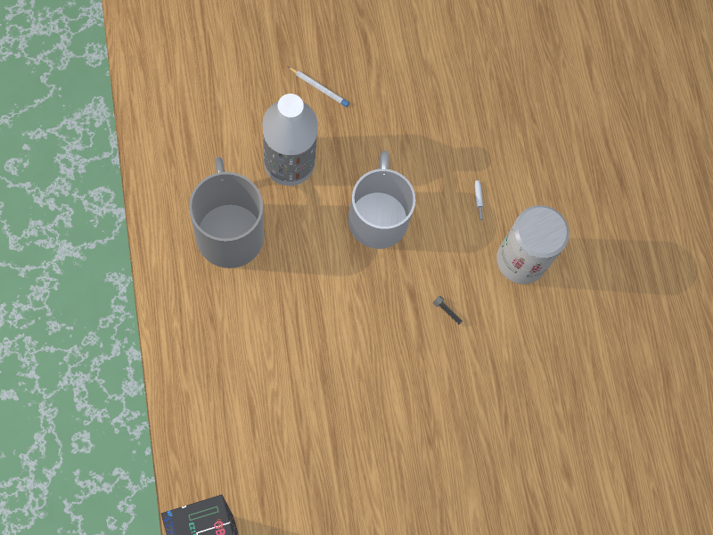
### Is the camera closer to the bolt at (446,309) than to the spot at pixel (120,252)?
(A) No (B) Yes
(B)

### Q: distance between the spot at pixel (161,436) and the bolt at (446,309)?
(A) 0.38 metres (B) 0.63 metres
(A)

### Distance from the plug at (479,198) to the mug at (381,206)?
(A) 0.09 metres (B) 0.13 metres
(B)

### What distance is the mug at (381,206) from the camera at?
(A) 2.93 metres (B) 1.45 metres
(B)

